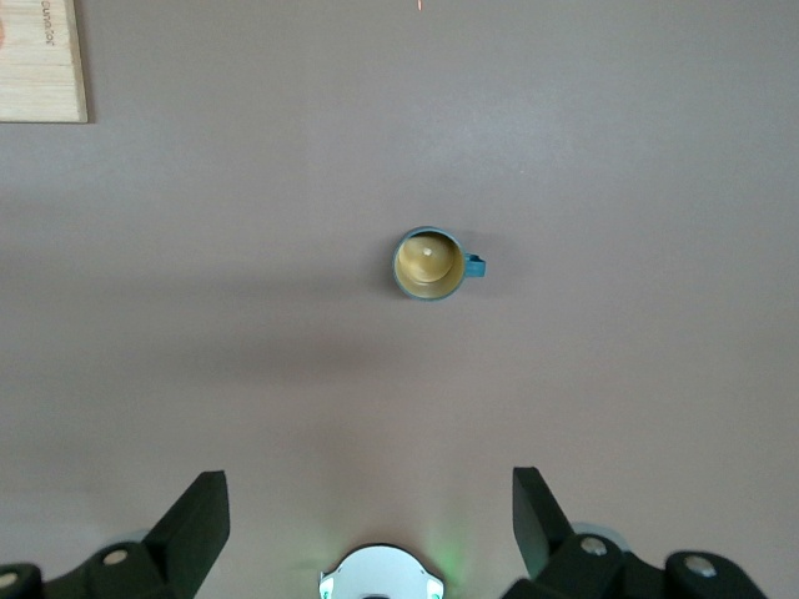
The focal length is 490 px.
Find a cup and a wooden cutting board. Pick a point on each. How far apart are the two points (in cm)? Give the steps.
Cup: at (431, 261), depth ≈ 63.0 cm
Wooden cutting board: at (40, 56), depth ≈ 57.3 cm
Gap across the image ≈ 52.8 cm
Depth gap = 63.0 - 57.3 = 5.7 cm
Distance = sqrt(gap across the image^2 + depth gap^2) = sqrt(52.8^2 + 5.7^2) = 53.1 cm
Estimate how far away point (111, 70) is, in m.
0.593
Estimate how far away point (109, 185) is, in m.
0.625
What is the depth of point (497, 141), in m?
0.597
